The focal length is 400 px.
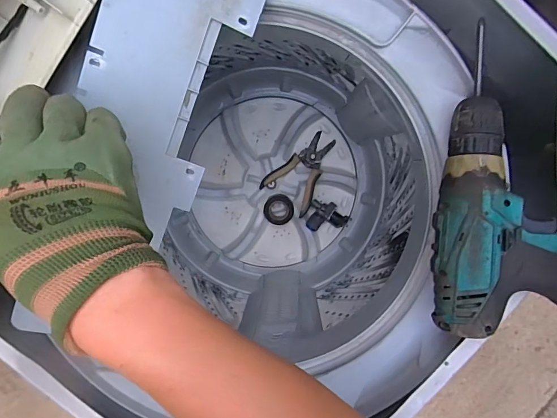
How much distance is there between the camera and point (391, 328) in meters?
0.392

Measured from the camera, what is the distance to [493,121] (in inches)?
12.30

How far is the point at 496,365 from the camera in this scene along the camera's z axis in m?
1.159

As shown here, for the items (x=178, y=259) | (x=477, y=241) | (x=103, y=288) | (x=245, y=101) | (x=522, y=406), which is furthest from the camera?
(x=522, y=406)

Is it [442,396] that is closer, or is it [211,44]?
[211,44]

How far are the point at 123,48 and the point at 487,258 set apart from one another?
1.070ft

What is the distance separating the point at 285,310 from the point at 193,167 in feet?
1.078

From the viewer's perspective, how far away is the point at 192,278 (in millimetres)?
671

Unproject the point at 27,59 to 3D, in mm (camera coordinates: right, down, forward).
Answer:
(-198, -118, 313)

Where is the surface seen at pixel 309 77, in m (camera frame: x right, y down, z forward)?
(0.054, -0.230, 0.695)

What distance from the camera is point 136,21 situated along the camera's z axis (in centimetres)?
31.1

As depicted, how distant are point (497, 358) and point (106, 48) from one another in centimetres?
127.9

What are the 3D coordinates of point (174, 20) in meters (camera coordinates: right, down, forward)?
(-0.083, -0.150, 0.317)

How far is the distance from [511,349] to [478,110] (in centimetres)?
110.0

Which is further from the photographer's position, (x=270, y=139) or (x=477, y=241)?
(x=270, y=139)

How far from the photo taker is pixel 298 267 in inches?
31.45

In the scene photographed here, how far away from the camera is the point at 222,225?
0.789 metres

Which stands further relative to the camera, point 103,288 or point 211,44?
point 211,44

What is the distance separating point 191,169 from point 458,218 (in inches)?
8.95

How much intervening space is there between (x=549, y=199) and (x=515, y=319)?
993 millimetres

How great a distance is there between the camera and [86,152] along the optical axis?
0.754 feet

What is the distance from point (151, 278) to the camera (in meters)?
0.222

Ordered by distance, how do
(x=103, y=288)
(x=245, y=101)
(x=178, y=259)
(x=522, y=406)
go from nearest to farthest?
(x=103, y=288) → (x=178, y=259) → (x=245, y=101) → (x=522, y=406)
